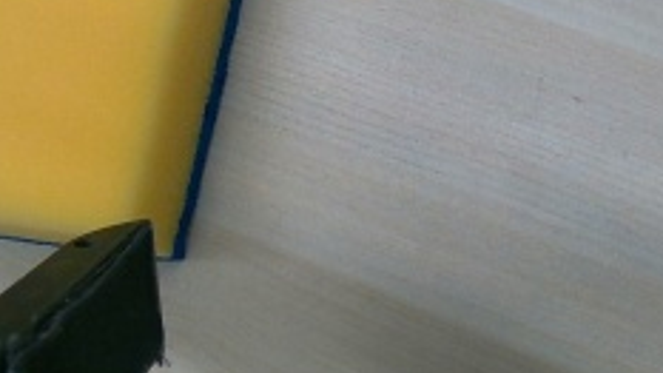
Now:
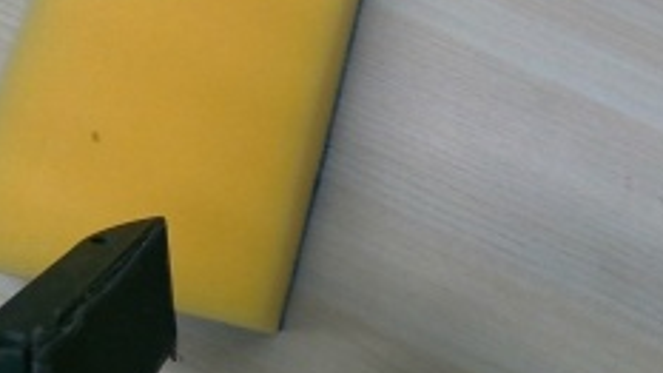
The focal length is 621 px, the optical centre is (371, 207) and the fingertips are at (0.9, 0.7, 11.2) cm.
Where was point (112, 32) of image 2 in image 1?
out of view
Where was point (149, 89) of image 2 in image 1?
[12, 16]
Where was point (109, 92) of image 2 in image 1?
out of view
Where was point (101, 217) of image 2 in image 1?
out of view
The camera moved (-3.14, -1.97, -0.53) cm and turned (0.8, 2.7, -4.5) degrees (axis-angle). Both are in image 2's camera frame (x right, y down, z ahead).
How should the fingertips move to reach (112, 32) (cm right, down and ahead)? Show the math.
Same point in image 1: out of view, so can't triangulate
Depth by eye: about 13.5 cm
Right of the camera = (x - centre x) * depth / focal length = (112 - 371) * 13.5 / 621 = -5.6 cm
Down from the camera = (y - centre y) * depth / focal length = (32 - 207) * 13.5 / 621 = -3.8 cm
Offset = (right, down, depth) - fingertips = (-5.6, -3.8, 13.5) - (0.9, 0.7, 11.2) = (-6.5, -4.5, 2.3) cm
Between the fingers? no
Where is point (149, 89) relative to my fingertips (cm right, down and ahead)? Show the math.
Same point in image 1: (12, 16)
Lens distortion: small
Without the rotation = (12, 16) rotated by (-0.8, -2.7, 4.5) degrees = (-10, -9)
Disparity in x = -10 - 149 = -159 px
Pixels from centre = -10 - 371 = -381 px
Depth = (focal length * move right - pixels from centre * move ahead) / disparity = (621 * (-3.14) - (-381) * (-0.53)) / (-159) = (-1949.94 - 201.93) / (-159) = -2151.87 / (-159) = 13.5 cm
Right of the camera = (x - centre x) * depth / focal length = (149 - 371) * 13.5 / 621 = -4.8 cm
Down from the camera = (y - centre y) * depth / focal length = (89 - 207) * 13.5 / 621 = -2.6 cm
Offset = (right, down, depth) - fingertips = (-4.8, -2.6, 13.5) - (0.9, 0.7, 11.2) = (-5.7, -3.3, 2.3) cm
Between the fingers? no
